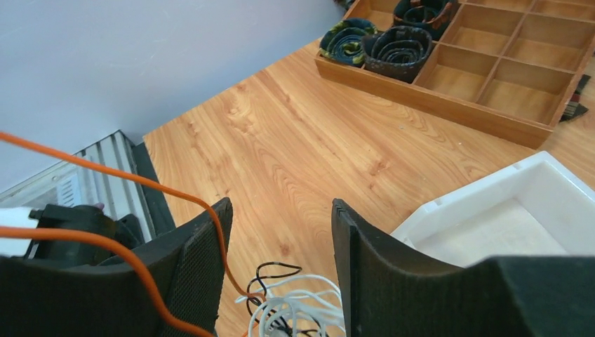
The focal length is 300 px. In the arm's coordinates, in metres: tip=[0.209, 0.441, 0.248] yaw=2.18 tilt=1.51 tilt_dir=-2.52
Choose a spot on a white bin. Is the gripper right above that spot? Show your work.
White bin: at (505, 217)
Going straight down, the gripper lands at: (328, 308)
Gap right in the image ≈ 0.212 m
Gap up in the image ≈ 0.089 m
Image right, in the arm's axes = (cos(yaw), sin(yaw)) = (cos(2.18), sin(2.18)) = (-0.572, 0.820)
Image up, in the arm's axes = (-sin(yaw), cos(yaw)) = (-0.820, -0.572)
Move = gap right × image right + gap up × image up = 0.212 × (-0.572, 0.820) + 0.089 × (-0.820, -0.572) = (-0.194, 0.123) m
Target = tip + move = (0.209, 0.441) + (-0.194, 0.123) = (0.015, 0.564) m
Length of the move = √((-0.194)² + 0.123²) = 0.230 m
Lined up (within 0.02 m)? 0.230 ≥ 0.02, so no
